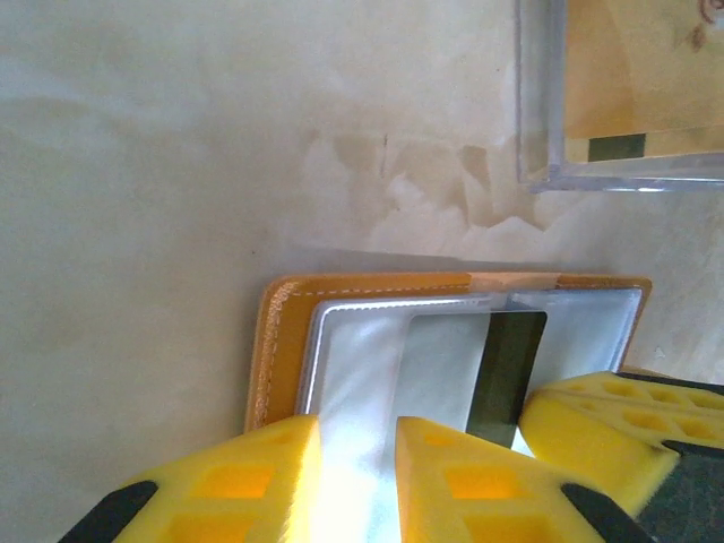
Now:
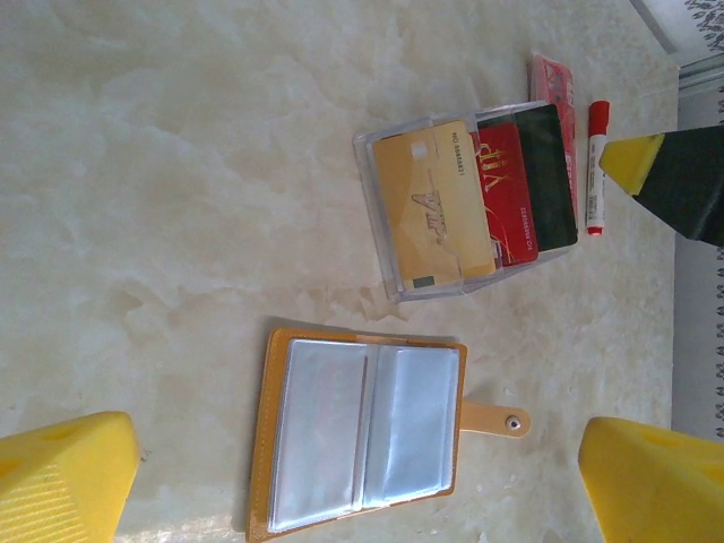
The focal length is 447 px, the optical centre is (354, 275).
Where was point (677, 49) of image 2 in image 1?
out of view
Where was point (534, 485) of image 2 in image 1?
hidden
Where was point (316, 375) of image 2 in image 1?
[338, 358]
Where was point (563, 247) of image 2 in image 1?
out of view
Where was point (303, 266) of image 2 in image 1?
[327, 67]
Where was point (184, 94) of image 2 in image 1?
out of view
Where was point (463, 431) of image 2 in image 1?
hidden
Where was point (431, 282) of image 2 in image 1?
[636, 149]
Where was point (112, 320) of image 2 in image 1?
out of view
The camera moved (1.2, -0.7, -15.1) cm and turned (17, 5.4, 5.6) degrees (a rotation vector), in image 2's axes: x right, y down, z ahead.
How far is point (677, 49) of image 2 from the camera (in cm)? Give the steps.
Match in image 1: out of view, so can't triangulate
Depth by eye ≈ 68.1 cm
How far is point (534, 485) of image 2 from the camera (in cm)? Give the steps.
Match in image 1: hidden, so can't triangulate
Depth by eye ≈ 39.2 cm
